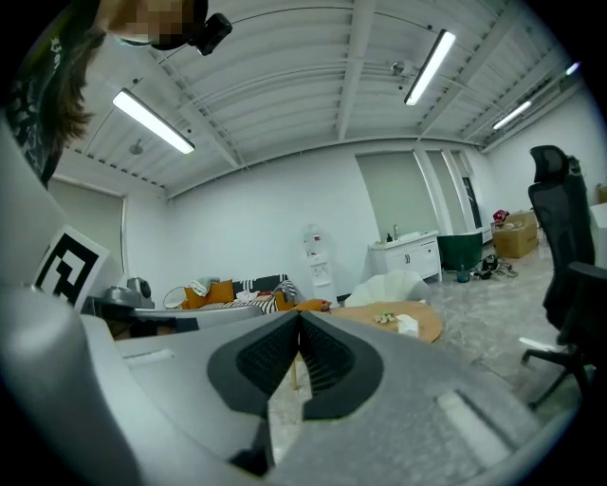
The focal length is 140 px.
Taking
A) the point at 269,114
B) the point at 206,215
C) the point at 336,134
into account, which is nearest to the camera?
the point at 269,114

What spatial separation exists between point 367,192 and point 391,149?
1.157 meters

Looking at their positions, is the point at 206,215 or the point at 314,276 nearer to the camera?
the point at 314,276

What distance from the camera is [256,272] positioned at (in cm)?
232.3

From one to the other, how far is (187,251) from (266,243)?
1715 millimetres

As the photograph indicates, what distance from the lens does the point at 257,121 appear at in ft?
5.449

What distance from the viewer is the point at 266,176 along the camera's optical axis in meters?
2.401

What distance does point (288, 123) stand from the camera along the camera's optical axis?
1.843 m

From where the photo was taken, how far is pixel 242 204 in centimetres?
240.5

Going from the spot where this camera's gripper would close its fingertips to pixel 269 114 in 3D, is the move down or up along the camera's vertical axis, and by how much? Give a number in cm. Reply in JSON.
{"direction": "up", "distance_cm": 180.3}

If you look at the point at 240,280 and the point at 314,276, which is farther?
the point at 240,280

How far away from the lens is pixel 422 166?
7.482ft

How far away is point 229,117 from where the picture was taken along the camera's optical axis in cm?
145.6

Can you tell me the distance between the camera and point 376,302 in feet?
4.674

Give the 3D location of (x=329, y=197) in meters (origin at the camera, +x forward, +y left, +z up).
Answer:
(2.296, -0.483, 0.698)

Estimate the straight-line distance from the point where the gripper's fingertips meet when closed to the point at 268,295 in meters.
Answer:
2.019

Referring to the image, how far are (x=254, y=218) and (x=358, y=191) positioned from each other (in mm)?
1836

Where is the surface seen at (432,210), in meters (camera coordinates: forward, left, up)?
(2.232, -2.642, 0.595)

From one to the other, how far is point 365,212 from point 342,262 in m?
0.914

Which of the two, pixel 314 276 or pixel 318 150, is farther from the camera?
pixel 318 150

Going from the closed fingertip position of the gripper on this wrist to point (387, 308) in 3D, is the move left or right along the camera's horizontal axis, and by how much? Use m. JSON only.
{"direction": "right", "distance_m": 0.593}

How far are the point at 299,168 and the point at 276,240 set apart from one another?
131.7cm

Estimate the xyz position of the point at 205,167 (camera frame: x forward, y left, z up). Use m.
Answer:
(2.283, 1.814, 1.388)

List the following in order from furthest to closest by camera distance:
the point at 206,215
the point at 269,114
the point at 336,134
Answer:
the point at 206,215
the point at 336,134
the point at 269,114

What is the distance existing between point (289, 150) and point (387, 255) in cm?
224.5

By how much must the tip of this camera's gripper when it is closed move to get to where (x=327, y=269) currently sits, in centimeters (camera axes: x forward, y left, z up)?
(182.4, -38.2, -34.5)

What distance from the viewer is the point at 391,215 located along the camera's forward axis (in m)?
2.275
